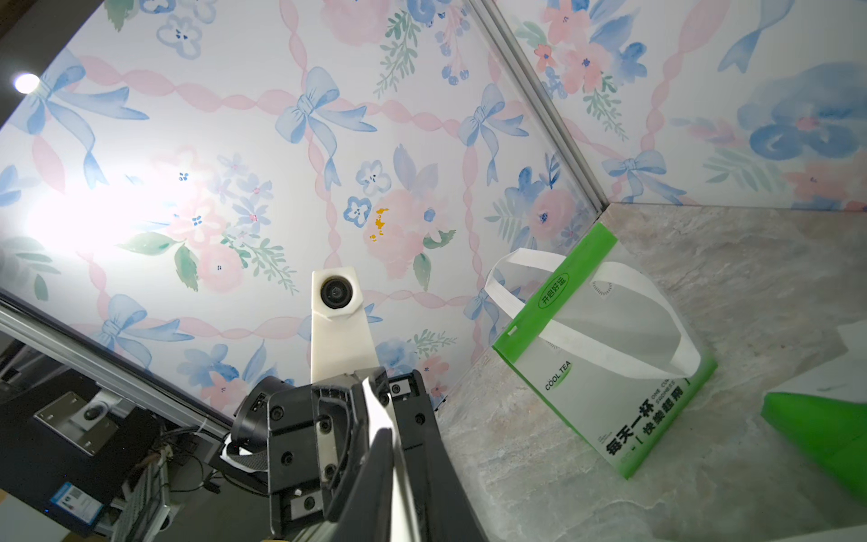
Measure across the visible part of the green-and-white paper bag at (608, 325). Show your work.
Actual size ≈ 17.7 cm
Opposite edges: (538, 394), (653, 282)
Size in pixels = √((653 − 538)² + (394 − 282)²) = 161 px
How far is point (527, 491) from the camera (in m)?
0.503
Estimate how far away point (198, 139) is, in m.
0.543
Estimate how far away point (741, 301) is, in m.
0.461
